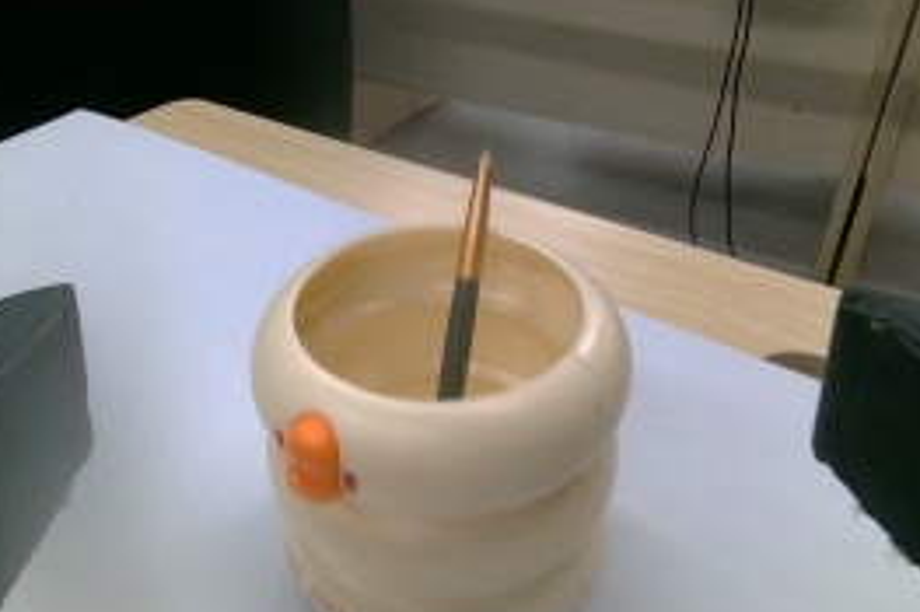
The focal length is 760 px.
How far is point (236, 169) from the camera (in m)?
0.506
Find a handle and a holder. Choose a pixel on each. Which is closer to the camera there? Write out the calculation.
Handle: at (463, 274), depth ≈ 22.9 cm
Holder: at (446, 456), depth ≈ 17.4 cm
Compare the depths: 17.4 < 22.9
Closer to the camera: holder
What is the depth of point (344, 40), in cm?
141.7
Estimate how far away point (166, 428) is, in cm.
31.1
